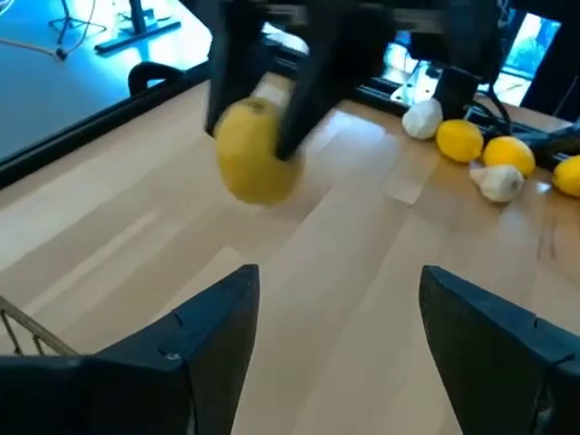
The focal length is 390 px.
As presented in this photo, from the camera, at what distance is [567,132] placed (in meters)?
0.502

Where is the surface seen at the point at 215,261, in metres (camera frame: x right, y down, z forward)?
(-0.070, 0.042, 0.374)

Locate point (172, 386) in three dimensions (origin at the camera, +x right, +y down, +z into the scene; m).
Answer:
(-0.017, 0.024, 0.057)

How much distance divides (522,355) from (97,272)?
36.2 cm

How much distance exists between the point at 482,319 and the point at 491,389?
0.50 inches

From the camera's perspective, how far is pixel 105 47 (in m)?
2.550

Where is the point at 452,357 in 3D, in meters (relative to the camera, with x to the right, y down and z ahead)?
(0.036, 0.031, 0.086)

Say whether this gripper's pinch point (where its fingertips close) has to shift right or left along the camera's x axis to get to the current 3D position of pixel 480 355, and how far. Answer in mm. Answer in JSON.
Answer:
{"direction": "right", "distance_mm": 24}

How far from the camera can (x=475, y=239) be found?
421 mm

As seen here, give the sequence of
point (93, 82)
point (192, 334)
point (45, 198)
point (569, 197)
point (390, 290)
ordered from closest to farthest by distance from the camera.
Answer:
point (192, 334) → point (390, 290) → point (45, 198) → point (569, 197) → point (93, 82)

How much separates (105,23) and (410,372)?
3.265 meters

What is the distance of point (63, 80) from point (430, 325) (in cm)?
267.2

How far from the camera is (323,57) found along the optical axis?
19.3 centimetres

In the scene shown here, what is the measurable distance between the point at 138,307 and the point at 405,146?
0.399 metres

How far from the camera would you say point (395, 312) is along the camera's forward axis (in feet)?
1.141

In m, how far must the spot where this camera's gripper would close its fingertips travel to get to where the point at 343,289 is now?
0.259

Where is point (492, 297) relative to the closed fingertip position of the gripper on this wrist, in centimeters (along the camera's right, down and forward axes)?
(3.0, -0.3, -2.7)

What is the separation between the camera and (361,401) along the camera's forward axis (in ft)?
0.946

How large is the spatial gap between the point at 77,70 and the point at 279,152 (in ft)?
8.633

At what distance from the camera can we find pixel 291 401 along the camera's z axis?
28.5 cm

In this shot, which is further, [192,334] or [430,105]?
[430,105]

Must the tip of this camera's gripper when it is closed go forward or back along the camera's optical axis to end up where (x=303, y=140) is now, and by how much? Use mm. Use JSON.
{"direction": "forward", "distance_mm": 101}

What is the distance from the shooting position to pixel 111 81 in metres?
2.301

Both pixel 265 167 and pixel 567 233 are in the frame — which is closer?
pixel 265 167

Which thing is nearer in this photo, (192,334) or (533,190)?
(192,334)

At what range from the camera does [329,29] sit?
189mm

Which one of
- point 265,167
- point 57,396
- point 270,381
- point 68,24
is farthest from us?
point 68,24
